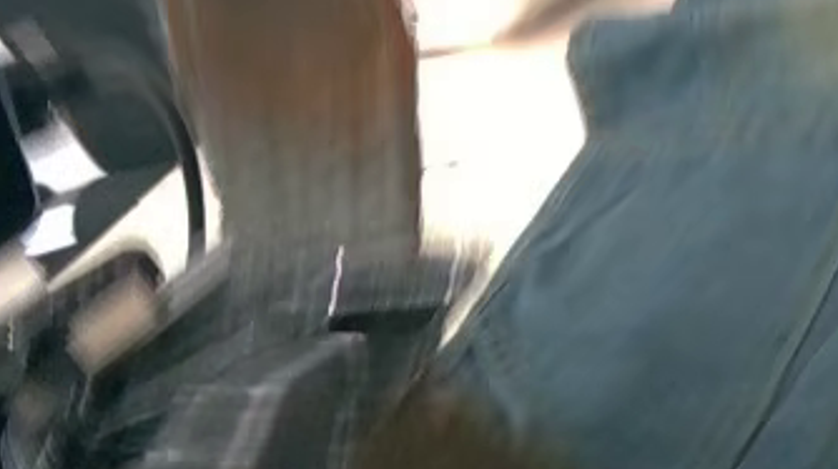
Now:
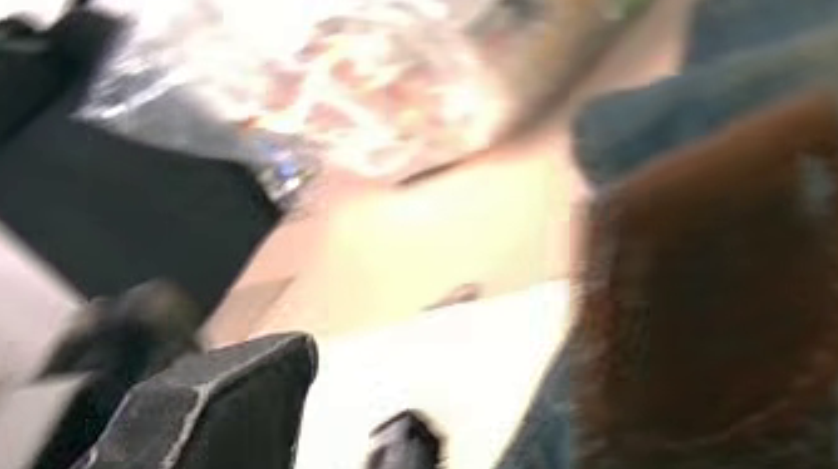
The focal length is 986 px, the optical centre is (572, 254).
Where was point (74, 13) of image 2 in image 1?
out of view
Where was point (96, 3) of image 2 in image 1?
out of view
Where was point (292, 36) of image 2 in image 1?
out of view
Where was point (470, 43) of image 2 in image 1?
out of view
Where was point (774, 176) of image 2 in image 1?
moved
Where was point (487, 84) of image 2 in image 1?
out of view
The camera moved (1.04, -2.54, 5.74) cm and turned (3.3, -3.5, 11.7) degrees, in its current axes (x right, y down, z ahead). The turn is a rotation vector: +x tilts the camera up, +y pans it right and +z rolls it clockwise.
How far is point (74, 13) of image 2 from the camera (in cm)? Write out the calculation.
Same point in image 1: out of view, so can't triangulate
Depth by eye ≈ 80.4 cm
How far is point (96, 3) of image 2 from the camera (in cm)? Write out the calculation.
Same point in image 1: out of view, so can't triangulate
Depth by eye ≈ 79.8 cm
